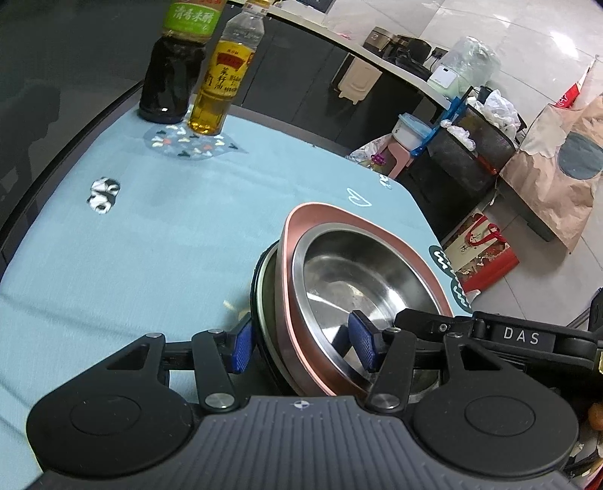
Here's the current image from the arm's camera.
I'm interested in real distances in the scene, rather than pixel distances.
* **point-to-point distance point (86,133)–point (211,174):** 387 mm.
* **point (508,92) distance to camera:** 1016 mm.
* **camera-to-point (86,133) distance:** 431 mm.
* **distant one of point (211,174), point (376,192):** Point (376,192).
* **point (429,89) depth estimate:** 1146 mm.
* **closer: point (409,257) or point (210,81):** Point (409,257).
